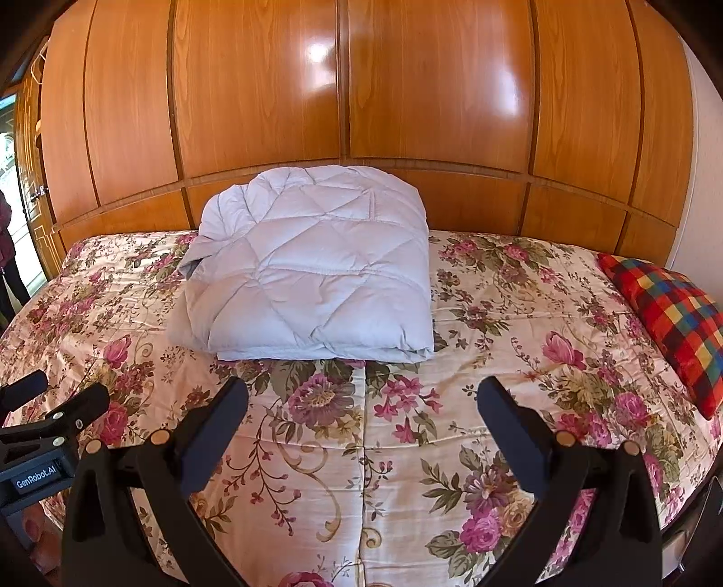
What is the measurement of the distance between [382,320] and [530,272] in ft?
1.128

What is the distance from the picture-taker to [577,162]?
1.541 feet

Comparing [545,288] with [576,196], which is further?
[576,196]

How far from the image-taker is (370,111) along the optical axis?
1.550 ft

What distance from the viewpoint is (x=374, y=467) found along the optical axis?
0.192 m

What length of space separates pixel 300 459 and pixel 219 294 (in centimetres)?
17.9

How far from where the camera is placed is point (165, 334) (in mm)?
307

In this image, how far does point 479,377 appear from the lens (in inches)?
10.24

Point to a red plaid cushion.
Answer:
(673, 312)

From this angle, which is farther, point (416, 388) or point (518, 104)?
point (518, 104)

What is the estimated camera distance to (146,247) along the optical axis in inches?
18.01

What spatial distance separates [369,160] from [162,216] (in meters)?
0.578

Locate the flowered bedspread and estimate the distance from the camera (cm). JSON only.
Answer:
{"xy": [475, 316], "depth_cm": 33.4}

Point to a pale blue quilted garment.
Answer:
(312,271)

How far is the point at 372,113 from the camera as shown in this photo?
0.474m

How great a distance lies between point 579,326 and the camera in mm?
315

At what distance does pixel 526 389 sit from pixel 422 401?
11.8cm

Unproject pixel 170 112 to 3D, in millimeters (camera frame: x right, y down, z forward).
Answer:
(-462, -464, 439)

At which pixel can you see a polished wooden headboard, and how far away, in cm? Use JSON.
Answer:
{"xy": [353, 113], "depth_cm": 47.5}

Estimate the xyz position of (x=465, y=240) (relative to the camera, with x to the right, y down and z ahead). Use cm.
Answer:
(20.8, -12.0, 50.8)
